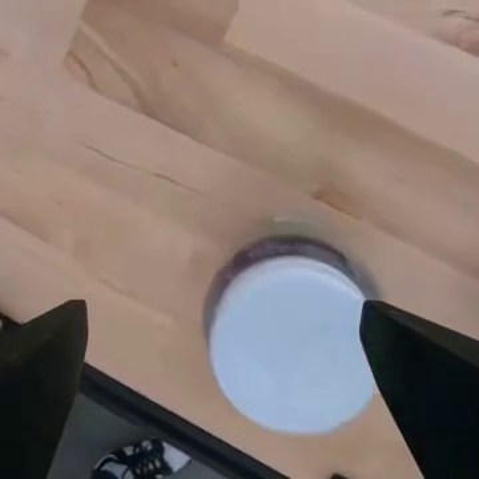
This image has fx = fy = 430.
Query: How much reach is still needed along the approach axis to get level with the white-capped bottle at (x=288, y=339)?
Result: Roughly 0.01 m.
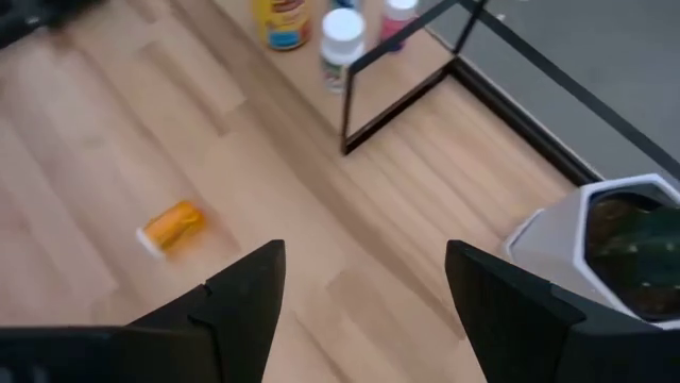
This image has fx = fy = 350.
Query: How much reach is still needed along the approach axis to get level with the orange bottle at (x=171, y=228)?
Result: Roughly 0.26 m.
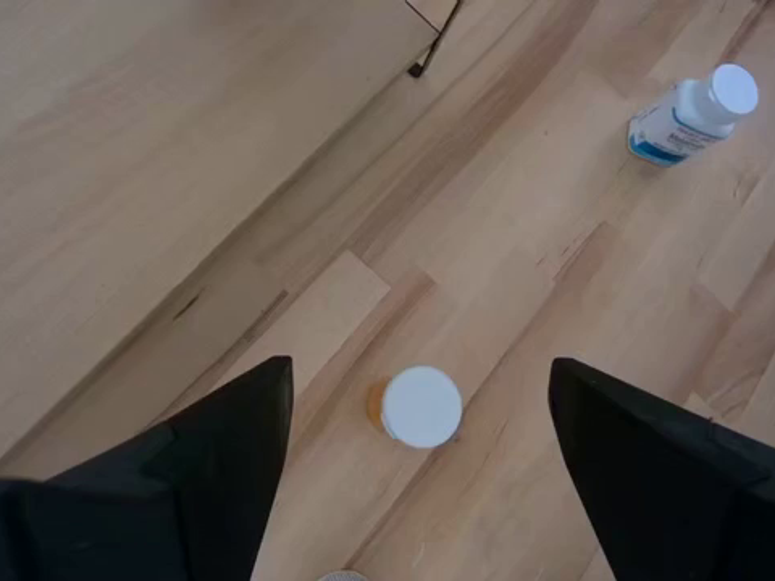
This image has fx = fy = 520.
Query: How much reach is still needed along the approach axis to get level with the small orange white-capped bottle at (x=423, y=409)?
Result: Roughly 0.15 m.
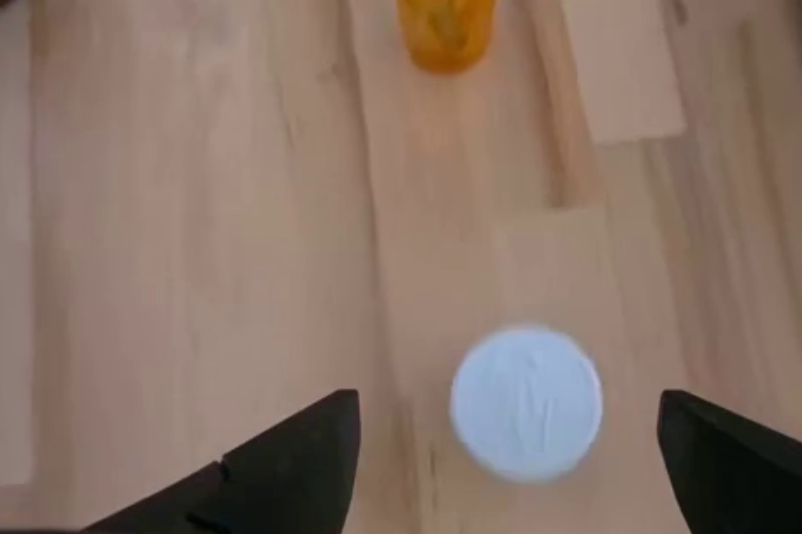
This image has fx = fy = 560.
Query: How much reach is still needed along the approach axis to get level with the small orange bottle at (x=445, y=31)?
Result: Roughly 0.14 m.
